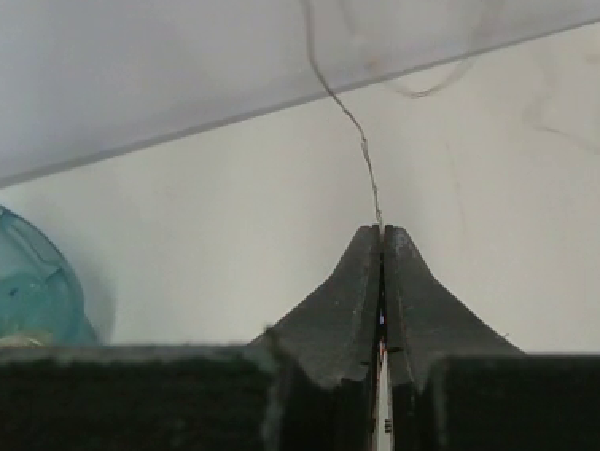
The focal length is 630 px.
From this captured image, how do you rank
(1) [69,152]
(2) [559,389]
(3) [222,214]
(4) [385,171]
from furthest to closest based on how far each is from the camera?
(1) [69,152]
(3) [222,214]
(4) [385,171]
(2) [559,389]

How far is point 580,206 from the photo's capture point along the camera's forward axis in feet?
1.57

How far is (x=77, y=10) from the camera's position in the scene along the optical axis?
557 millimetres

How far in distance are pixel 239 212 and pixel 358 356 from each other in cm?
53.3

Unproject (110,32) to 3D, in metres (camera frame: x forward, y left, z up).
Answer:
(0.580, 0.171, 0.176)

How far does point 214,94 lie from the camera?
658 millimetres

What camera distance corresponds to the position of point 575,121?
20.16 inches

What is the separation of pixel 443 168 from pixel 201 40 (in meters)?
0.26

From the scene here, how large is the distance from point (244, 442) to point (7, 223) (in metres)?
0.62

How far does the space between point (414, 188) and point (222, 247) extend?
186mm

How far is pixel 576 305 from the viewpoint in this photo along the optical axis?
44.6 centimetres

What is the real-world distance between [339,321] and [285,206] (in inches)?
19.70

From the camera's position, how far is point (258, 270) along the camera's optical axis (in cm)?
56.8

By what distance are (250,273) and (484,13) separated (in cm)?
32.6

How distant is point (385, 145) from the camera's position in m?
0.58

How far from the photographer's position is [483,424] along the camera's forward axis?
0.102ft

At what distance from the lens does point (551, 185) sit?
495 millimetres

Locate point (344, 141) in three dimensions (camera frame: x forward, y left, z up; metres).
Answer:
(0.598, -0.043, 0.082)

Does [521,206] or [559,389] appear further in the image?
[521,206]

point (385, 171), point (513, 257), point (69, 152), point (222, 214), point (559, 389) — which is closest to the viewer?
point (559, 389)

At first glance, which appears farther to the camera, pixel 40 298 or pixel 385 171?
pixel 40 298

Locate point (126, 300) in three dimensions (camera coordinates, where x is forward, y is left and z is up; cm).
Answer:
(60.8, 15.7, -6.7)

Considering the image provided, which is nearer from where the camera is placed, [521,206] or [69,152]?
[521,206]
